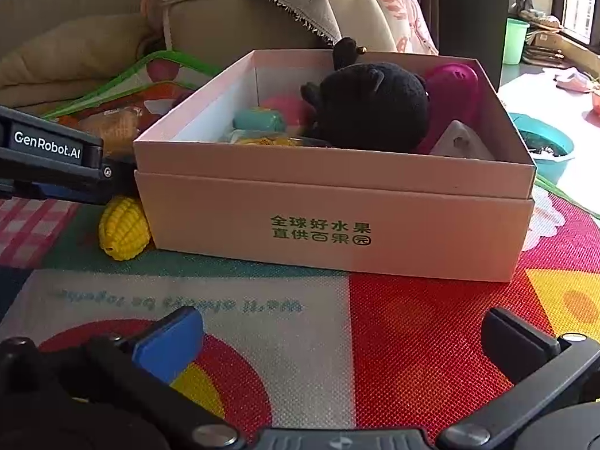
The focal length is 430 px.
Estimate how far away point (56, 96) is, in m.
0.677
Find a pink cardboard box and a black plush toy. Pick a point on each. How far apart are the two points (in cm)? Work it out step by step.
Pink cardboard box: pixel (355, 211), depth ≈ 19.7 cm
Black plush toy: pixel (377, 104), depth ≈ 28.1 cm
Gap in the image plane ≈ 7.3 cm
Depth gap = 28.1 - 19.7 = 8.4 cm
Distance = sqrt(gap in the image plane^2 + depth gap^2) = sqrt(7.3^2 + 8.4^2) = 11.1 cm
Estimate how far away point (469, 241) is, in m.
0.198
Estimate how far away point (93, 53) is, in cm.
63.1
